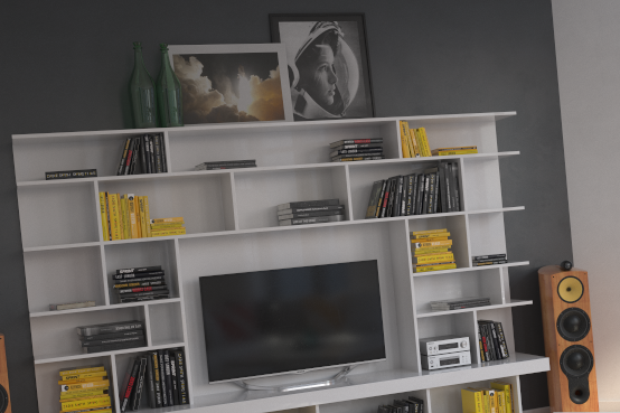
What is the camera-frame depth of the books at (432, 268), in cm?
622.4
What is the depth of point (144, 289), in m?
5.603
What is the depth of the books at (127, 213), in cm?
559.2
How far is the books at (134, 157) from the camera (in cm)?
559.3
